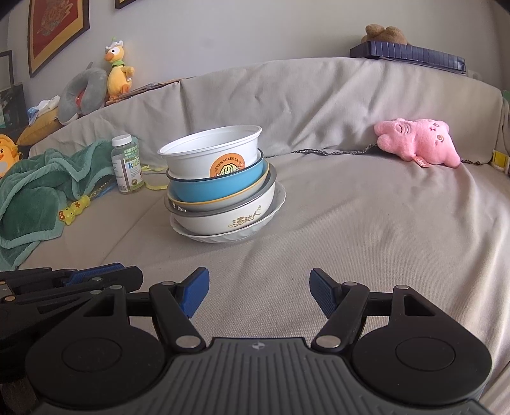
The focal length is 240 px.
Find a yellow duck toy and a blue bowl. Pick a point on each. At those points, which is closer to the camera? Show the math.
Yellow duck toy: at (119, 78), depth ≈ 77.1 cm
Blue bowl: at (195, 191), depth ≈ 29.0 cm
Depths: 29.0 < 77.1
Closer: blue bowl
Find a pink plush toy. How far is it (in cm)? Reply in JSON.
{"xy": [424, 141], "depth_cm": 47.2}
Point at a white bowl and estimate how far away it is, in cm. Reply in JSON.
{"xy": [211, 153], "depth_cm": 26.7}
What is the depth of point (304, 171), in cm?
52.0
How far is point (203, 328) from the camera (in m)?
0.23
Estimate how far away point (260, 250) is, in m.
0.32
